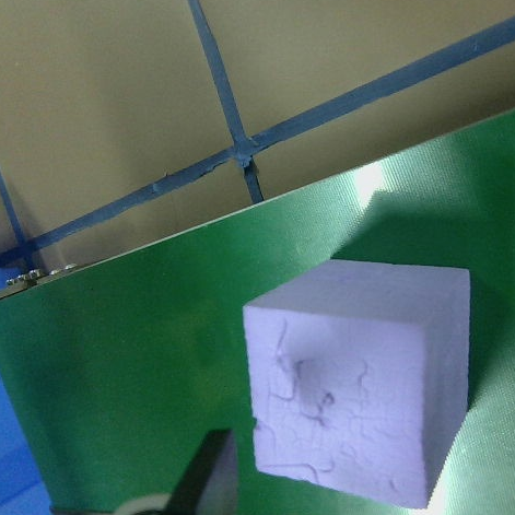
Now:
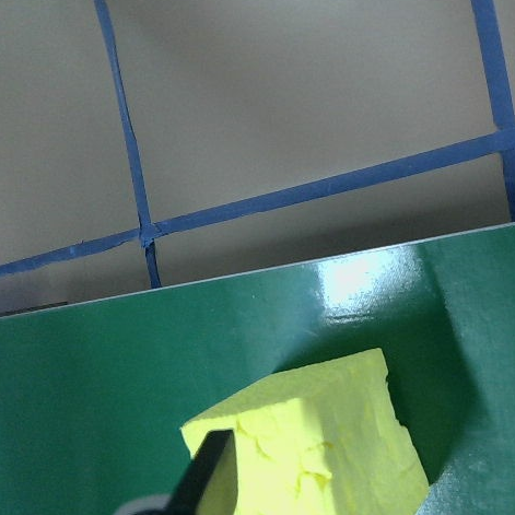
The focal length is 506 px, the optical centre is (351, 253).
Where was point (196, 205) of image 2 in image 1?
[299, 105]
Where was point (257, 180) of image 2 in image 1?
[375, 60]
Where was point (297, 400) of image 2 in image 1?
moved
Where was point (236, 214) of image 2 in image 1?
[352, 107]
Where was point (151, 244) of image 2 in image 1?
[250, 162]
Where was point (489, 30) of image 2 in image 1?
out of view
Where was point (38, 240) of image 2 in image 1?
[115, 182]
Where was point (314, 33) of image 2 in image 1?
out of view
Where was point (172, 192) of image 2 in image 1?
[268, 96]
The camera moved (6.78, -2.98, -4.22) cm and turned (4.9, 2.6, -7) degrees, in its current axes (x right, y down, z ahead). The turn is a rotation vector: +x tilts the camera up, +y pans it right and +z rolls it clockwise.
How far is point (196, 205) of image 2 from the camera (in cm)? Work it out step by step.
Match in image 1: (299, 105)
Lens distortion: small
With the camera's turn undone = (299, 105) rotated by (-4.9, -2.6, 7) degrees = (293, 144)
Parallax in x = 293 - 196 = 97 px
Pixels from centre = 293 - 351 = -58 px
Depth = (focal length * move right - pixels from centre * move ahead) / parallax = (506 * 6.78 - (-58) * (-4.22)) / 97 = (3430.68 - 244.76) / 97 = 3185.92 / 97 = 32.8 cm
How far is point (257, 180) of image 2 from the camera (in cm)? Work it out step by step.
Match in image 1: (375, 60)
Lens distortion: small
With the camera's turn undone = (375, 60) rotated by (-4.9, -2.6, 7) degrees = (372, 111)
Parallax in x = 372 - 257 = 115 px
Pixels from centre = 372 - 351 = 21 px
Depth = (focal length * move right - pixels from centre * move ahead) / parallax = (506 * 6.78 - 21 * (-4.22)) / 115 = (3430.68 - (-88.62)) / 115 = 3519.3 / 115 = 30.6 cm
